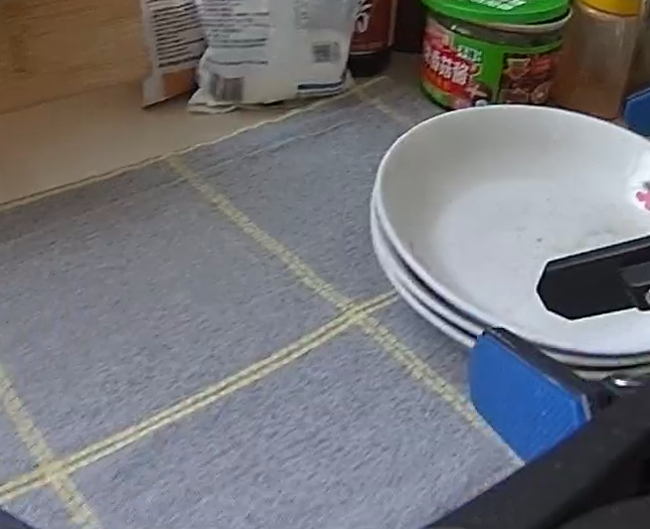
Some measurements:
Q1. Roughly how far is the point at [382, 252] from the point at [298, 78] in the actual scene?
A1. approximately 191 mm

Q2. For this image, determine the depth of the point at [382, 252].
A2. approximately 321 mm

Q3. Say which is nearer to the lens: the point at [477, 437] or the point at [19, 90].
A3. the point at [477, 437]

